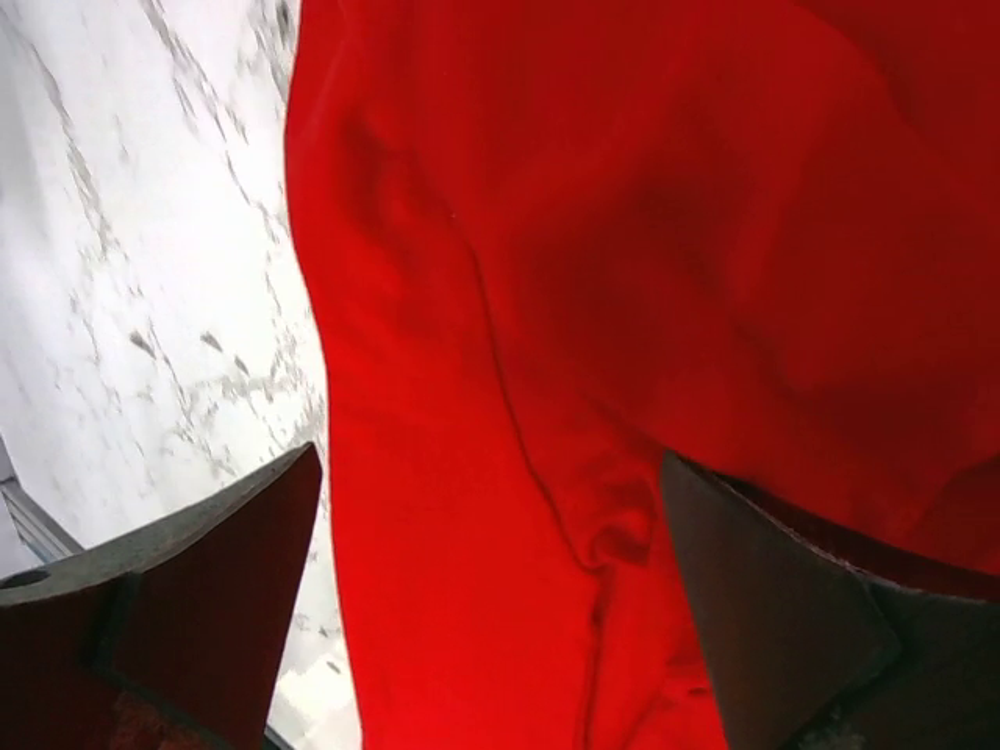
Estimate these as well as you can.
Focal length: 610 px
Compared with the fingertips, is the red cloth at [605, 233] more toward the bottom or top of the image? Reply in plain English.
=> The red cloth at [605, 233] is closer to the top edge than the fingertips.
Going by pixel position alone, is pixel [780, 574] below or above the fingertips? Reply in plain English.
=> In the photo, pixel [780, 574] is below the fingertips.
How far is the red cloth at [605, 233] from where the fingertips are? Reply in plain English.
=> Around 0.060m, I'd say.
